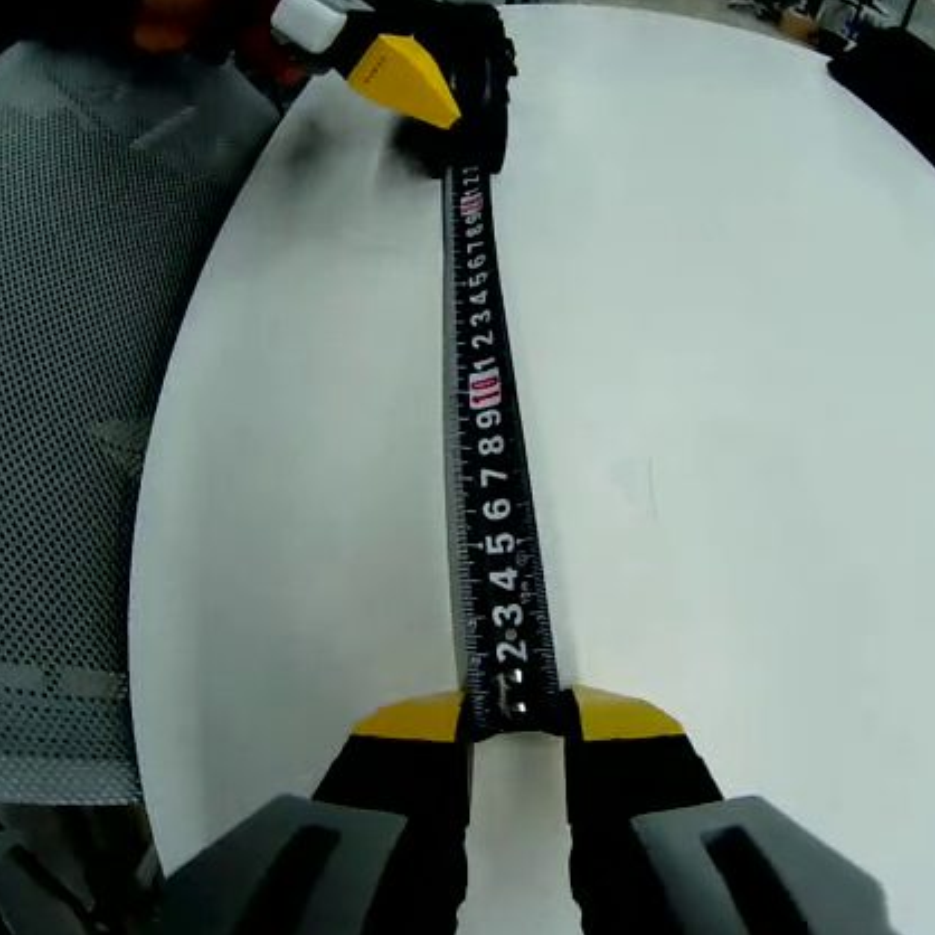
[request] How wide is the tape measure seen at (497,573) from the gripper's point of view? Report lengths in millimeters. Reply in plain English.
[reply] The tape measure seen at (497,573): about 23 mm.
[request] What's the depth to the tape measure seen at (497,573)? Report lengths in millimeters. Reply in plain English.
[reply] Estimated at 128 mm.
